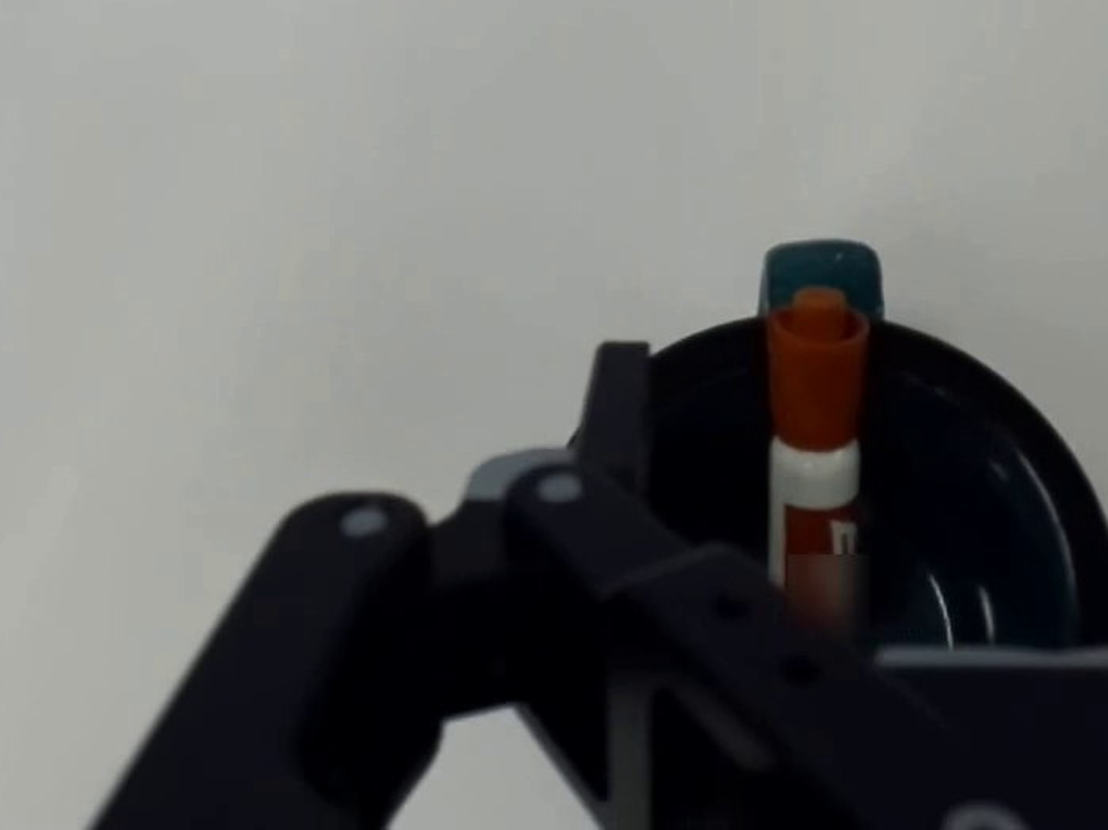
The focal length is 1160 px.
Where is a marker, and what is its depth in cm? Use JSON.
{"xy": [818, 331], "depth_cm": 20.6}
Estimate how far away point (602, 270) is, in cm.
33.1
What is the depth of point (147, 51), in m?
0.363
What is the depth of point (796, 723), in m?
0.079
